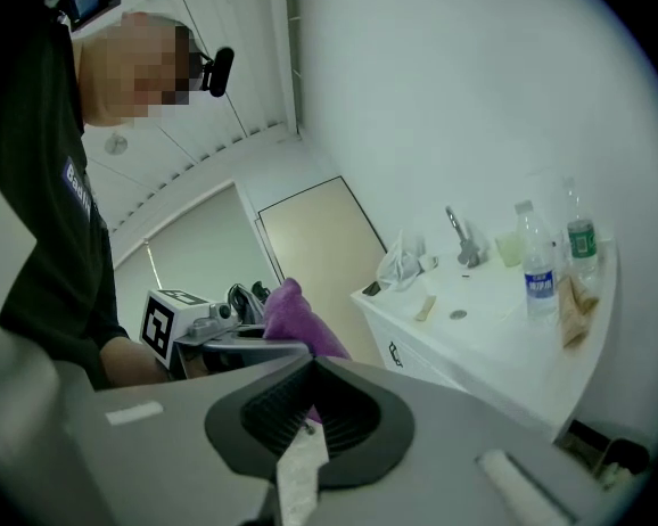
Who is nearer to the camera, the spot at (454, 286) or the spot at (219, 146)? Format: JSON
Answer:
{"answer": "spot at (454, 286)"}
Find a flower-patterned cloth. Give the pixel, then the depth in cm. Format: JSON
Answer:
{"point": null, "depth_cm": null}
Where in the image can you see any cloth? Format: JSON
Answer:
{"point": [298, 315]}
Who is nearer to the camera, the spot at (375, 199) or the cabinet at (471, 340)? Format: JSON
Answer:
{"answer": "cabinet at (471, 340)"}
